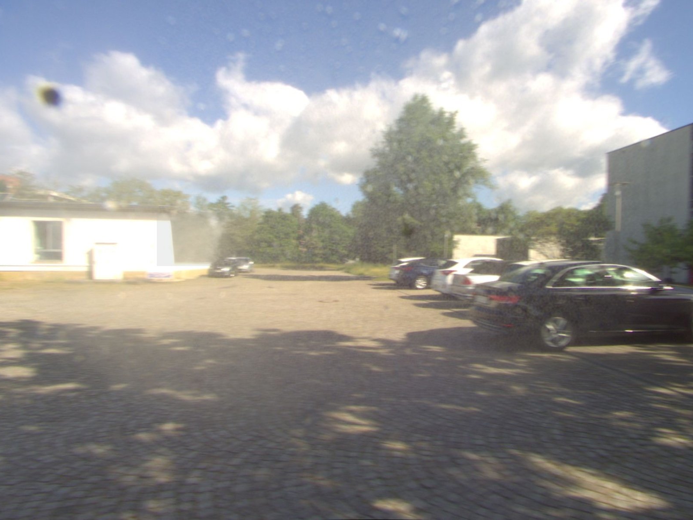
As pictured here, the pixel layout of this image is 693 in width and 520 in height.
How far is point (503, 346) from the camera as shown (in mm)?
7315

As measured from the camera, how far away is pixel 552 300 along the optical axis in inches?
261

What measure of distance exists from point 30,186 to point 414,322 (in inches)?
3234

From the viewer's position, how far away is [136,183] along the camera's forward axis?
2910 inches

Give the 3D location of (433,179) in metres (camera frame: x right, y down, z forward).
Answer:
(5.29, -4.66, 25.53)

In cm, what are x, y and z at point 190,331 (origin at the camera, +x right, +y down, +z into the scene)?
(-354, 158, 992)

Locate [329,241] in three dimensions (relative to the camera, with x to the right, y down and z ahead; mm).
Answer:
(-2830, -3155, 75933)

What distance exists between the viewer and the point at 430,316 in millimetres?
11193

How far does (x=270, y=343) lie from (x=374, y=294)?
9883 millimetres

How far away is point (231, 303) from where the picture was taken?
14941mm

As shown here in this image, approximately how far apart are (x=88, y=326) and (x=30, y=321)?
1702 mm

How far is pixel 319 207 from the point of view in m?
77.2

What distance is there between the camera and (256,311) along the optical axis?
12879 mm

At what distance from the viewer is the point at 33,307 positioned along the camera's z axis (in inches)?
520

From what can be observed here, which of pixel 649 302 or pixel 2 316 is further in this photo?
pixel 2 316

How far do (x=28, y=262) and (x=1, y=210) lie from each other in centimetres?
305

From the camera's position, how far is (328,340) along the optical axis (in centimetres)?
833

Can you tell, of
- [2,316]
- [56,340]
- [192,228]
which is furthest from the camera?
[192,228]

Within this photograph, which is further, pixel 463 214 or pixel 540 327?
pixel 463 214

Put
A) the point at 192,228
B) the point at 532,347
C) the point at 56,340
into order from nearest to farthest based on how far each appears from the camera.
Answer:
the point at 532,347
the point at 56,340
the point at 192,228

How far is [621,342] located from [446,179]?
725 inches

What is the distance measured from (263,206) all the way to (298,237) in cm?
826

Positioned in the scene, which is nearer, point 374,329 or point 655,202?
point 374,329
